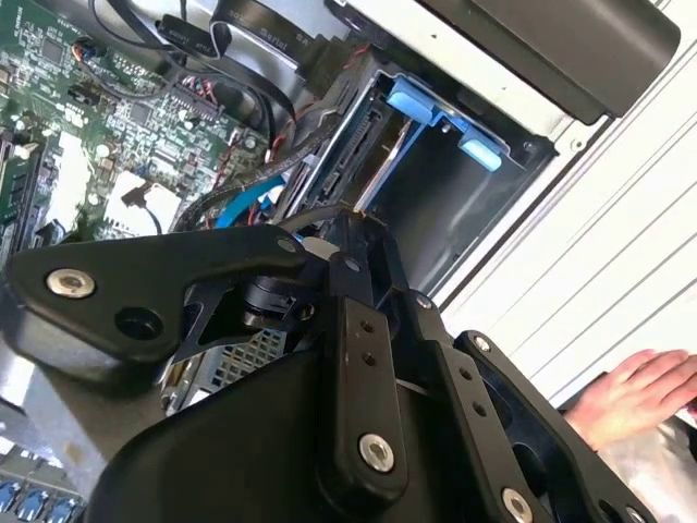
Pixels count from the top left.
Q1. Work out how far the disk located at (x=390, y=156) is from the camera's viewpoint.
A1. 0.169 metres

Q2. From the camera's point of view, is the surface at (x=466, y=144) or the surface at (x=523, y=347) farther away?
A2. the surface at (x=523, y=347)

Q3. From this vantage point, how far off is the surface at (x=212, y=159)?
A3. 0.302 metres

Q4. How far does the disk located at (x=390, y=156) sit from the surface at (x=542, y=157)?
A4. 0.055 metres

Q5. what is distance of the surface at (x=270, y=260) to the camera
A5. 0.105 metres

